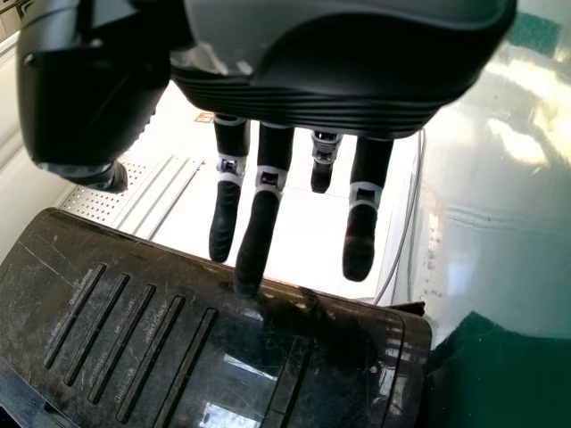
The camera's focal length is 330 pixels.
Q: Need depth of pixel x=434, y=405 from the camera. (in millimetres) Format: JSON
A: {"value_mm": 102}
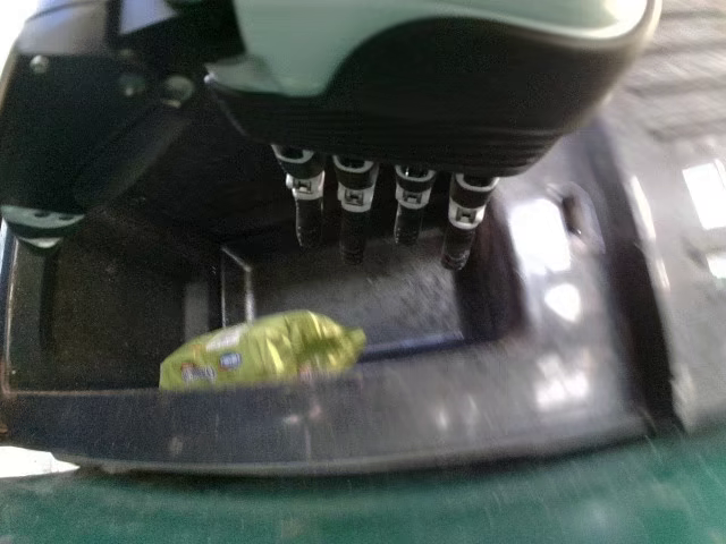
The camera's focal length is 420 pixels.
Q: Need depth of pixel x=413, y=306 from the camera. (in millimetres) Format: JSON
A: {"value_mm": 430}
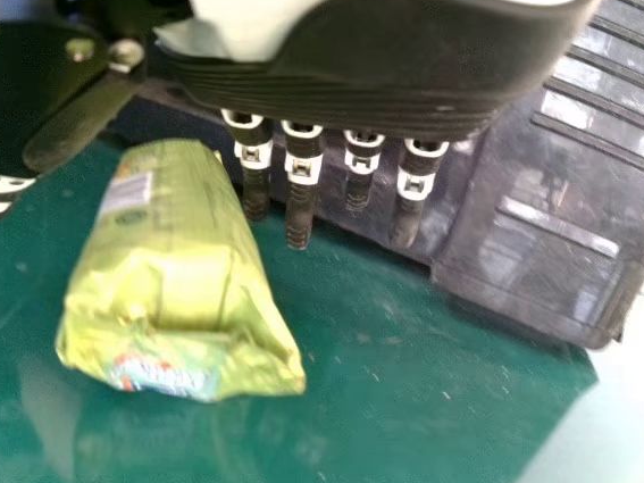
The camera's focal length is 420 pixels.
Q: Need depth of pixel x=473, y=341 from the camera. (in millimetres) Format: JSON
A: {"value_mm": 181}
